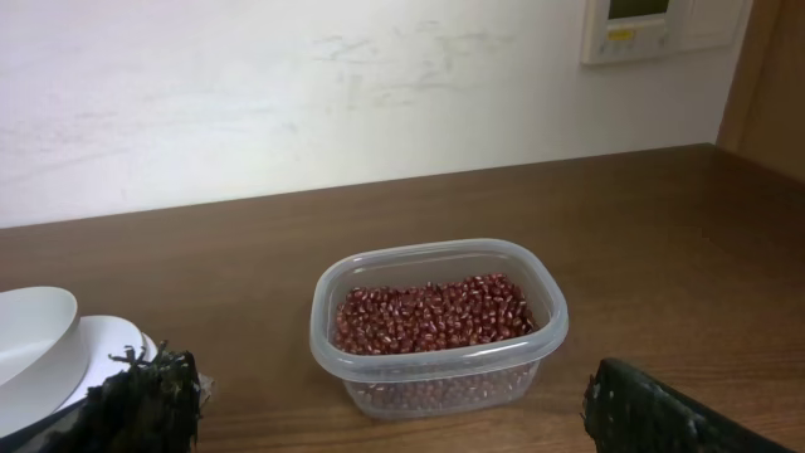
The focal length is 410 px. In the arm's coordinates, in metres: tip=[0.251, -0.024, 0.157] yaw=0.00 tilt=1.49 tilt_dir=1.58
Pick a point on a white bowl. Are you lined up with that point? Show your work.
White bowl: at (27, 397)
Where the gripper would land if lowered vertically: below the image
Offset right in the image ≈ -0.225 m
Offset up in the image ≈ 0.088 m
Image right, in the arm's axes = (cos(yaw), sin(yaw)) = (cos(0.00), sin(0.00)) = (1.000, 0.000)
Image up, in the arm's axes = (-sin(yaw), cos(yaw)) = (0.000, 1.000)
Move = offset right × image right + offset up × image up = -0.225 × (1.000, 0.000) + 0.088 × (0.000, 1.000) = (-0.225, 0.088) m
New position = tip + move = (0.251, -0.024) + (-0.225, 0.088) = (0.026, 0.064) m
Distance to move = √((-0.225)² + 0.088²) = 0.242 m
Lined up (within 0.02 m)? 0.242 ≥ 0.02, so no
